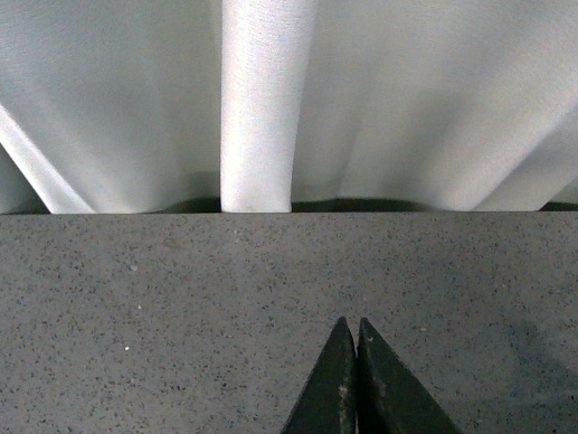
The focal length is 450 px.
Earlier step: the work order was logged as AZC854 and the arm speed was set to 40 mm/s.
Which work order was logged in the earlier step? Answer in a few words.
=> Work order AZC854
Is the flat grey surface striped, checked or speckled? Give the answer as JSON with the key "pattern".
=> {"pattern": "speckled"}
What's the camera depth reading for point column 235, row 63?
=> About 0.215 metres
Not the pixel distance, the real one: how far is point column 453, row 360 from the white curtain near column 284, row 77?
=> About 0.231 metres
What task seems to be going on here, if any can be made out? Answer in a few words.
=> None clear; gripper holding nothing
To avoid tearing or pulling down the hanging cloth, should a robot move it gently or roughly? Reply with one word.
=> Gently
